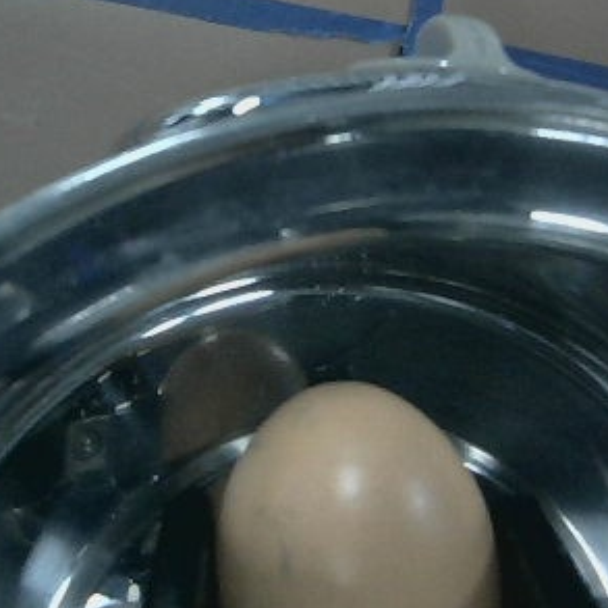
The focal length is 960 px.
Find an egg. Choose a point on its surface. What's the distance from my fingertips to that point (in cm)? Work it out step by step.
Where the fingertips would meet: pixel (349, 557), depth: about 16.0 cm
Egg: pixel (355, 557), depth: about 13.0 cm
Forward = object depth - fingertip depth = 13.0 - 16.0 = -3.0 cm
Right of the fingertips: about -0.1 cm
Down from the fingertips: about -1.1 cm
Total distance = sqrt(forward^2 + right^2 + down^2) = sqrt((-3.0)^2 + (-0.1)^2 + (-1.1)^2) = 3.2 cm
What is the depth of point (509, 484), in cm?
22.0
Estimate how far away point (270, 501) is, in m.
0.136
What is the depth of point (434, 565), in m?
0.130
